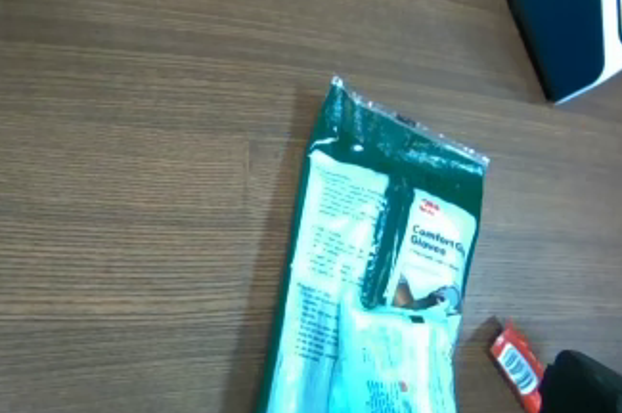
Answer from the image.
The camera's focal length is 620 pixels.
Operator: If the wrist rolled 180 degrees so the camera is upside down, would the barcode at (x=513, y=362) show up to the right or left of the packet at (x=356, y=408)?
(1) left
(2) right
Robot: 1
Operator: Splitting the photo down the middle, which half would be safe to throw away if the barcode is needed, right or left?
(1) right
(2) left
Robot: 2
